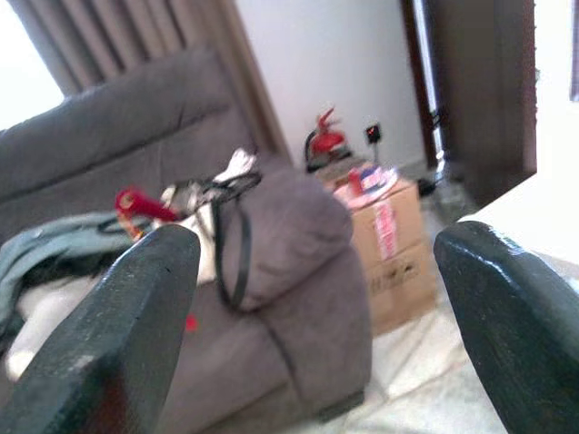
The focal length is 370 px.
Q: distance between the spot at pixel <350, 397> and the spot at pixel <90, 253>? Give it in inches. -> 27.7 inches
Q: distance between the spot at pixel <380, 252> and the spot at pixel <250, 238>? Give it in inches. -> 17.1 inches
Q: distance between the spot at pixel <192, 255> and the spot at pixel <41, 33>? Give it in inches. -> 59.6 inches
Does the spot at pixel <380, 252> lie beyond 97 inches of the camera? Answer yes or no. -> no
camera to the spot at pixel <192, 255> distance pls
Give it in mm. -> 98 millimeters
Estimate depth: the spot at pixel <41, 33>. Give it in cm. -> 122.5 centimeters
